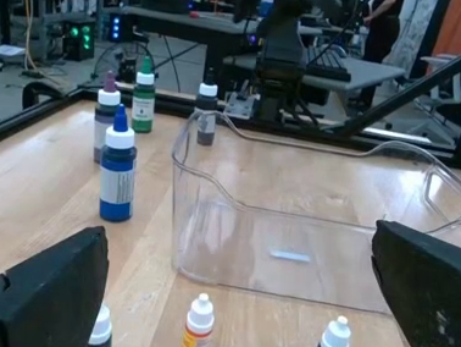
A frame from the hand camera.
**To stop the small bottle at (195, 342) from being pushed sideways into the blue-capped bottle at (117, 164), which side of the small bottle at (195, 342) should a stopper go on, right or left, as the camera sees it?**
Left

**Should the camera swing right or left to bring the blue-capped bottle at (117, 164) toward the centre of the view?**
Left

